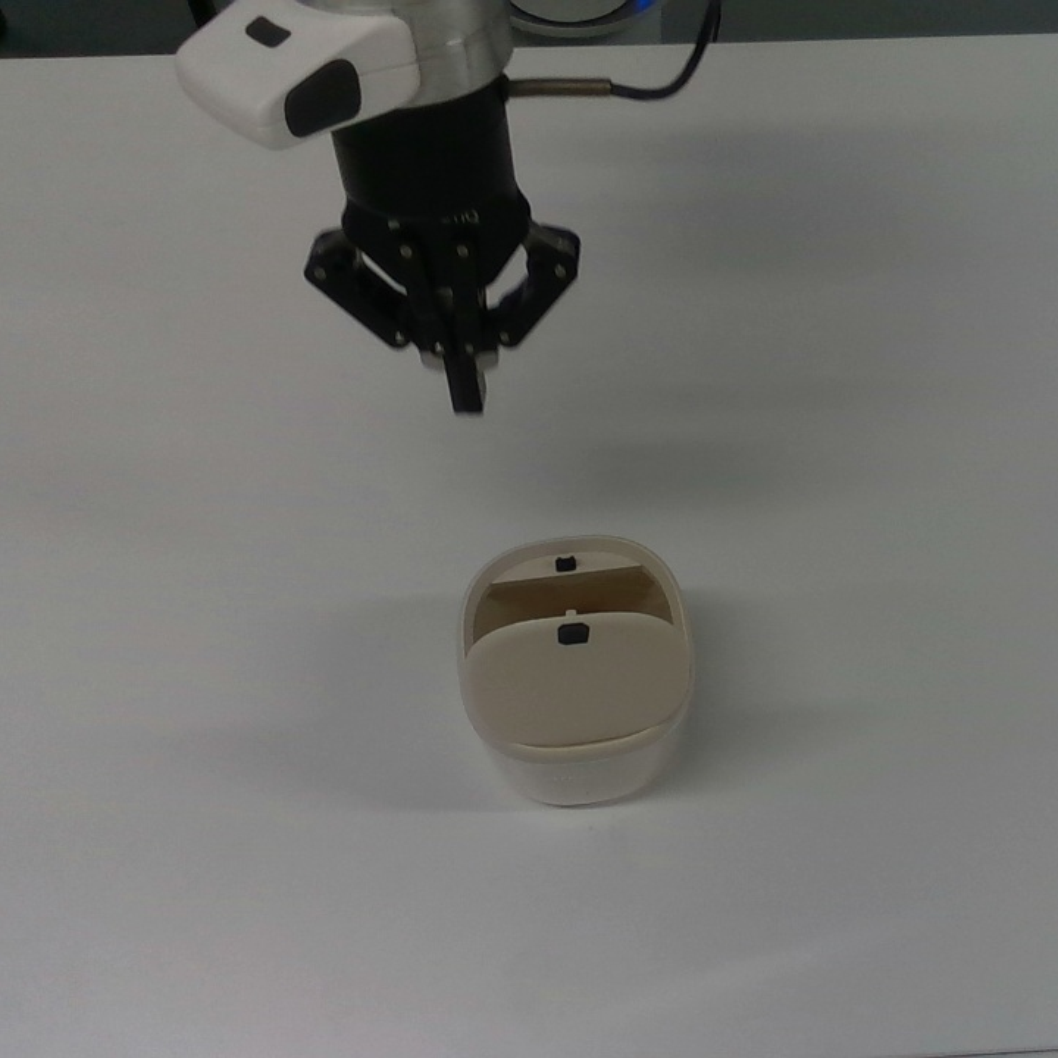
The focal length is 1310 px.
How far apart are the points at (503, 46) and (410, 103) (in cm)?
4.3
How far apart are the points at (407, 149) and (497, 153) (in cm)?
4.2
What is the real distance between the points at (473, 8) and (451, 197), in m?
0.080
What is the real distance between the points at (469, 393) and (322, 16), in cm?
21.0
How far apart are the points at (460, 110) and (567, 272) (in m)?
0.094
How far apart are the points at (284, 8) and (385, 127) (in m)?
0.056
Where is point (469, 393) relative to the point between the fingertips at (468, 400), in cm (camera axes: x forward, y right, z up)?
-1.7, 0.4, 0.2
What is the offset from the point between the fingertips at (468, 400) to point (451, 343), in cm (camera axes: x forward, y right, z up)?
-3.0, -0.3, 2.5
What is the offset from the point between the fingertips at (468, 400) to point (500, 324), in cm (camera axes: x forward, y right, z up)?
-4.8, 2.3, 3.2
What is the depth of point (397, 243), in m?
0.583
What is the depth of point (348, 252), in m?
0.602
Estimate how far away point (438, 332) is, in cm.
62.5
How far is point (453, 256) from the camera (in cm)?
58.5
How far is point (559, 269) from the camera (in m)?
0.597
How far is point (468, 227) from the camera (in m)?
0.585
